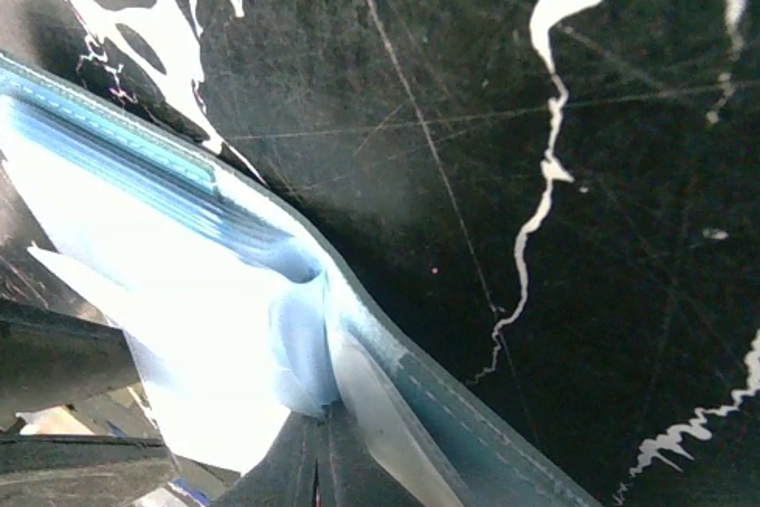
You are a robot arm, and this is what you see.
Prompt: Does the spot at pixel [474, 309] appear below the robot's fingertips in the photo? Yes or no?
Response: no

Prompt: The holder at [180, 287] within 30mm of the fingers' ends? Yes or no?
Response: no

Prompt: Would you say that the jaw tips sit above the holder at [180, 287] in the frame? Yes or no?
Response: no

